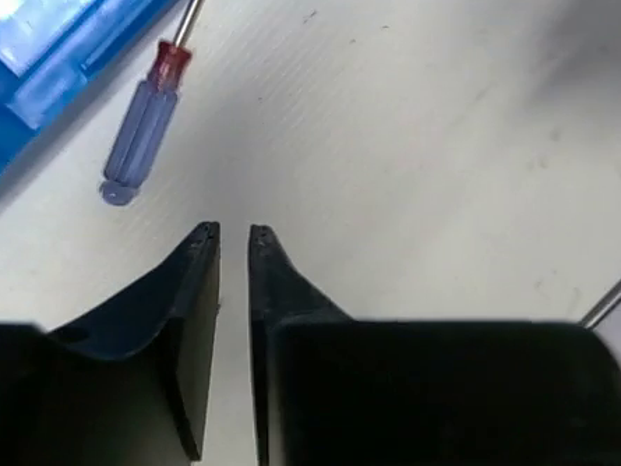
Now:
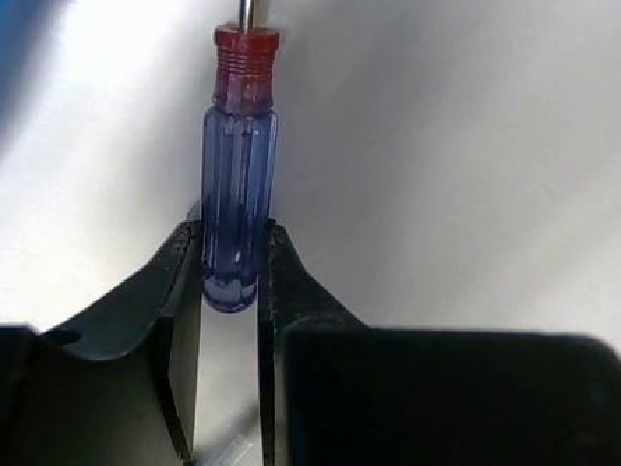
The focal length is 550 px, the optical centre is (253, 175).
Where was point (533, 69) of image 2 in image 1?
[376, 99]
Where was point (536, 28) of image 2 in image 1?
[377, 78]
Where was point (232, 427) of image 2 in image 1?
hidden
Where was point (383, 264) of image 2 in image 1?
[294, 208]
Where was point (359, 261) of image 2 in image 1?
[281, 205]
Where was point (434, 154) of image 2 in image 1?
[326, 141]
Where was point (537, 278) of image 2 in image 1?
[380, 225]
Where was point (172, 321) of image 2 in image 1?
on the gripper
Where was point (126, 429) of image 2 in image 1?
on the gripper
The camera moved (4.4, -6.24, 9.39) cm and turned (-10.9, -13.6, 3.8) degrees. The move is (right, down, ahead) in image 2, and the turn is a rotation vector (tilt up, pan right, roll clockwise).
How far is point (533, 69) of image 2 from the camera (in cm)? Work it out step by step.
Same point in image 1: (376, 99)
Lens distortion: small
Corrected for the turn = (376, 99) rotated by (10.9, 13.6, -3.8) degrees = (524, -39)
Parallax in y = -39 - 69 = -108 px
Pixels from centre = -39 - 175 = -214 px
Depth = (focal length · move down - pixels from centre · move ahead) / parallax = (550 · (-6.24) - (-214) · 9.39) / (-108) = (-3432 - (-2009.46)) / (-108) = -1422.54 / (-108) = 13.2 cm
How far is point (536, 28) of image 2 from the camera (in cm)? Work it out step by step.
Same point in image 1: (377, 78)
Lens distortion: small
Corrected for the turn = (377, 78) rotated by (10.9, 13.6, -3.8) degrees = (526, -64)
Parallax in y = -64 - 28 = -92 px
Pixels from centre = -64 - 175 = -239 px
Depth = (focal length · move down - pixels from centre · move ahead) / parallax = (550 · (-6.24) - (-239) · 9.39) / (-92) = (-3432 - (-2244.21)) / (-92) = -1187.79 / (-92) = 12.9 cm
